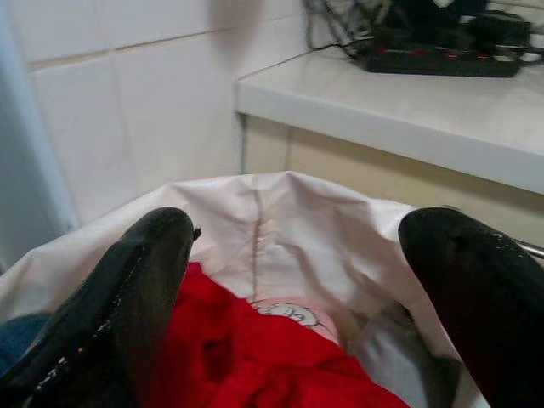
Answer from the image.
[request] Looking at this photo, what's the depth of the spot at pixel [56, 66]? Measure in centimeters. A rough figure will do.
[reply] Somewhere near 20 cm.
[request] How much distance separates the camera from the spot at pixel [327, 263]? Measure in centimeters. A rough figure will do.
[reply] 31 cm from the camera.
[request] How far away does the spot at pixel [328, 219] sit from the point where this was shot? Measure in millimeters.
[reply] About 293 mm.
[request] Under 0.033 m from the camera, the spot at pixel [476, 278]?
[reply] No
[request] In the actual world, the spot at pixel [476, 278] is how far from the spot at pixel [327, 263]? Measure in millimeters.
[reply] I'd say 245 mm.
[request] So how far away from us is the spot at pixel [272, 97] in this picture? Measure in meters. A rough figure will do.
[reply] Estimated at 0.36 m.
